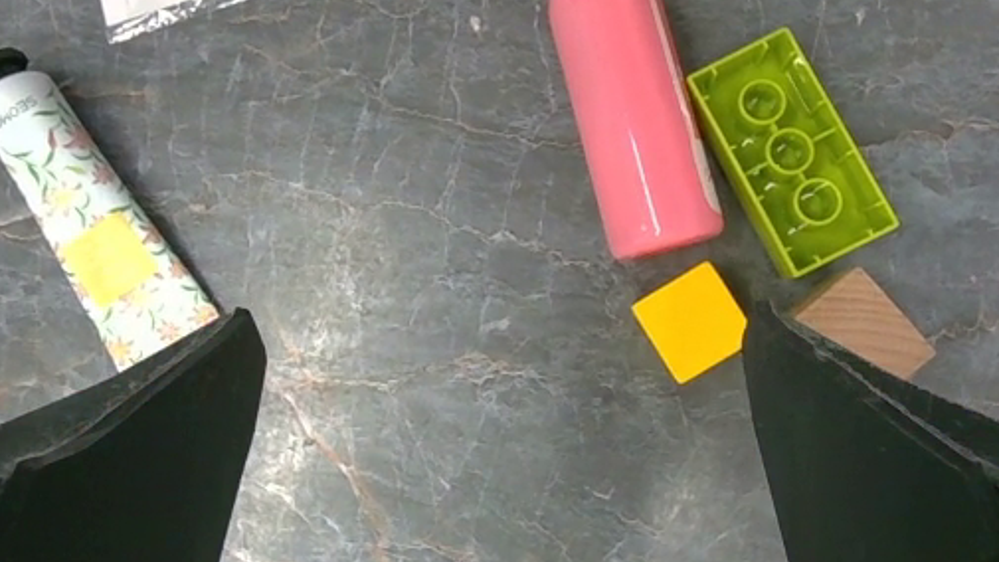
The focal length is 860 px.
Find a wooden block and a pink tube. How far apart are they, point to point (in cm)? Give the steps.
Wooden block: pixel (849, 311), depth ~ 22.4 cm
Pink tube: pixel (645, 153), depth ~ 23.3 cm
Difference in the image plane ~ 6.7 cm
Depth difference = 23.3 - 22.4 = 0.9 cm
Total distance = sqrt(difference in the image plane**2 + depth difference**2) = sqrt(6.7**2 + 0.9**2) = 6.8 cm
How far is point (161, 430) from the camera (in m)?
0.11
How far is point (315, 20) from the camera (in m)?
0.28
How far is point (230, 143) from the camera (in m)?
0.28
